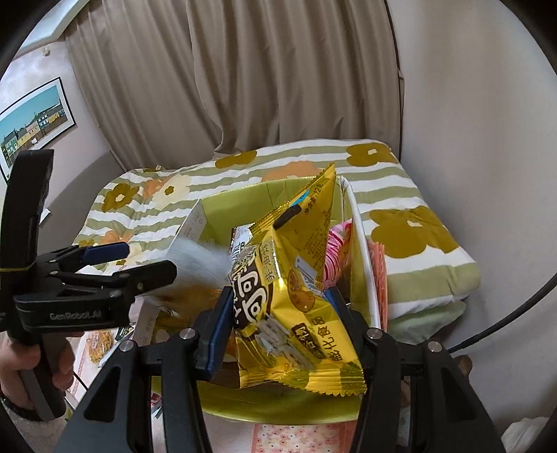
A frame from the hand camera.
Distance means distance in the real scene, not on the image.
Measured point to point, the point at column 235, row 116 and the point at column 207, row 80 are 0.31 m apart.
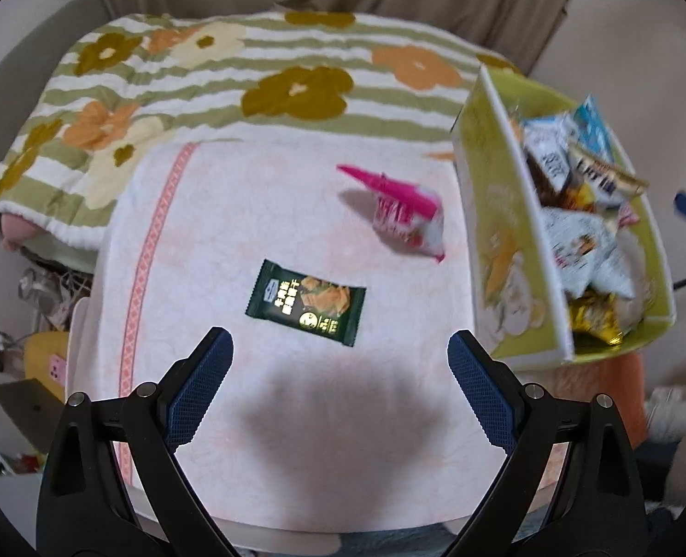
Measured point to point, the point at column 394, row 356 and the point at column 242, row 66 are 0.83 m apart.
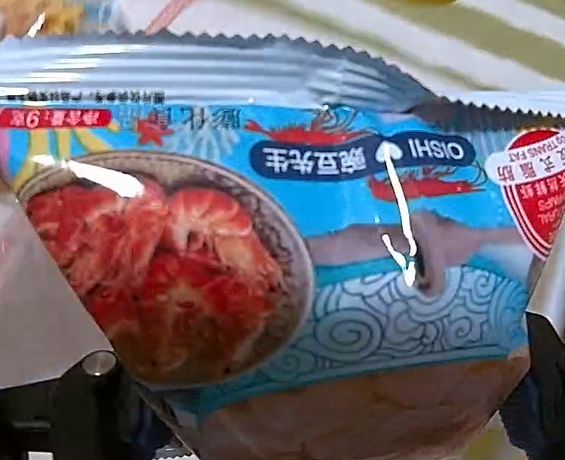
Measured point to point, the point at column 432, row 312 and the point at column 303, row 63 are 0.04 m apart.
